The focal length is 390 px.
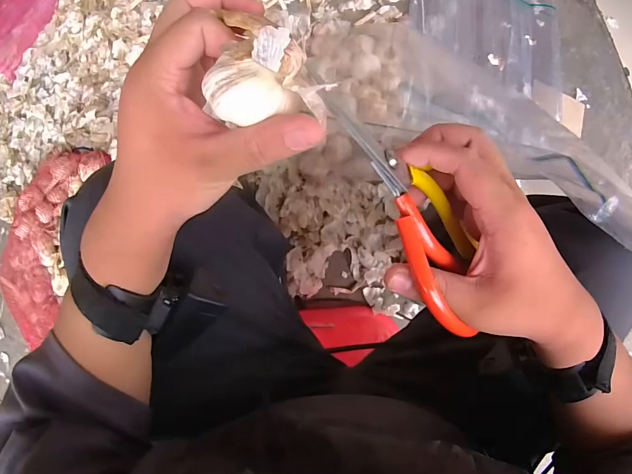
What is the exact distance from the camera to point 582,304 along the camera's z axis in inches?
7.84

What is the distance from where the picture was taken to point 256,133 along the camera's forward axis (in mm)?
158

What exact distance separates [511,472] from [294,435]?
15.2cm

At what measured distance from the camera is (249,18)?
0.150 metres

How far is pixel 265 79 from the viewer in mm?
152

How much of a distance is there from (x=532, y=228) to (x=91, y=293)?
0.253 m

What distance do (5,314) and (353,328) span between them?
34.52 inches

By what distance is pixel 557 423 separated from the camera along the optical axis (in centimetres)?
25.2

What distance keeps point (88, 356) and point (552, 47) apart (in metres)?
1.010

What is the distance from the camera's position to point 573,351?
19.9cm

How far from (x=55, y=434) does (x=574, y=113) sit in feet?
3.394

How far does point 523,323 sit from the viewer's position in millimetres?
194

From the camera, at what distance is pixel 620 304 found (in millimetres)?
263

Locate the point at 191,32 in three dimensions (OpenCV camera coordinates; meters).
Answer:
(-0.057, -0.093, 0.151)

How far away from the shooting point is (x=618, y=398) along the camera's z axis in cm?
20.8

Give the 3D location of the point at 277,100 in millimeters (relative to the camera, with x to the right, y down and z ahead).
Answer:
(-17, -58, 157)

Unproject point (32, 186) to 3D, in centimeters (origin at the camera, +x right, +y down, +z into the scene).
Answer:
(-61.0, -12.8, 66.6)
